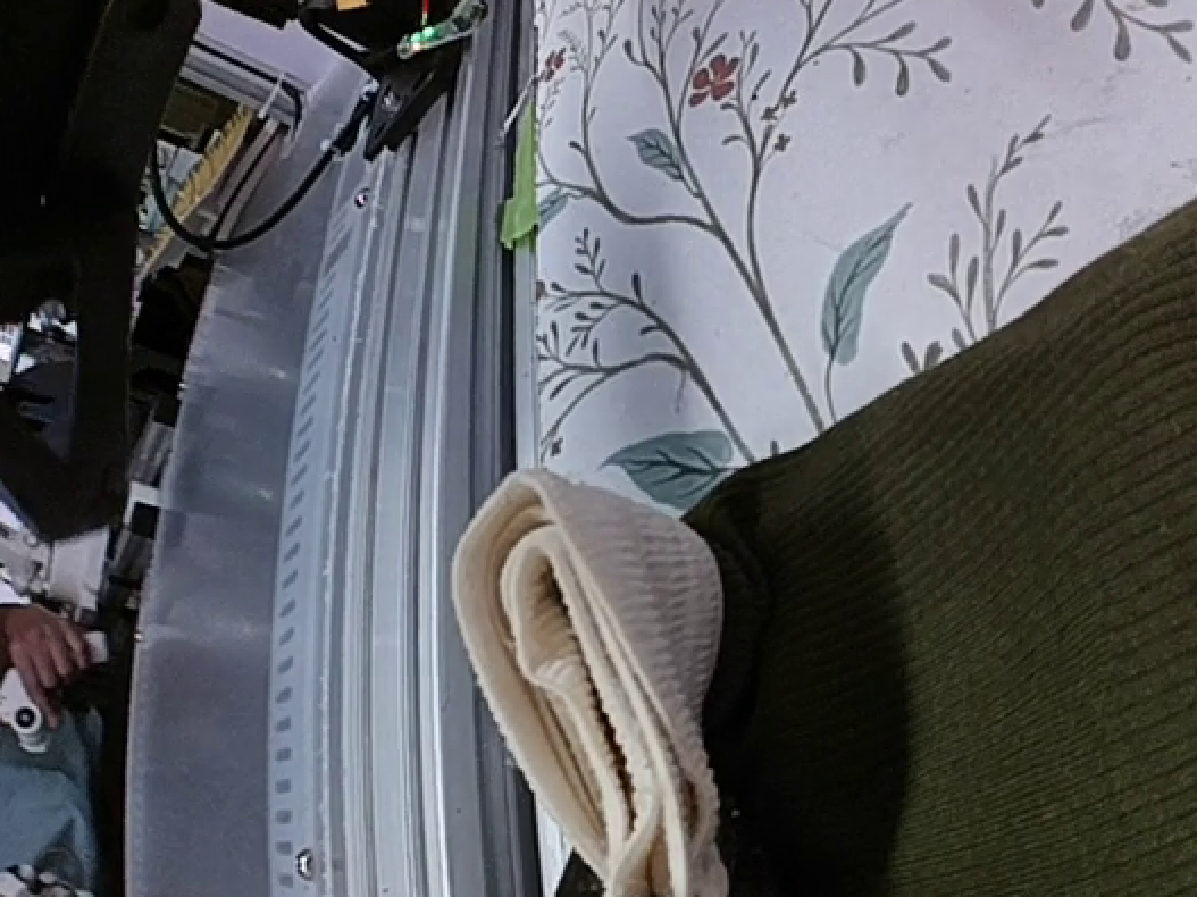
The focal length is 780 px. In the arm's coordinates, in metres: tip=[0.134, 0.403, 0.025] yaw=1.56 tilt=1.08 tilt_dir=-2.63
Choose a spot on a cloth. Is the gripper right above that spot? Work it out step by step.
Cloth: pixel (589, 596)
Going straight down, the gripper lands at: (755, 839)
Error right in the picture ≈ 0.016 m (as if seen from straight overhead; perspective puts the point's pixel left of the landing spot)
Error up in the picture ≈ 0.028 m
Picture right, in the arm's axes = (cos(yaw), sin(yaw)) = (cos(1.56), sin(1.56)) = (0.011, 1.000)
Picture up, in the arm's axes = (-sin(yaw), cos(yaw)) = (-1.000, 0.011)
Move = error right × picture right + error up × picture up = 0.016 × (0.011, 1.000) + 0.028 × (-1.000, 0.011) = (-0.028, 0.016) m
Target = tip + move = (0.134, 0.403) + (-0.028, 0.016) = (0.106, 0.419) m
Length of the move = √((-0.028)² + 0.016²) = 0.032 m
Lined up (within 0.02 m)? 0.032 ≥ 0.02, so no
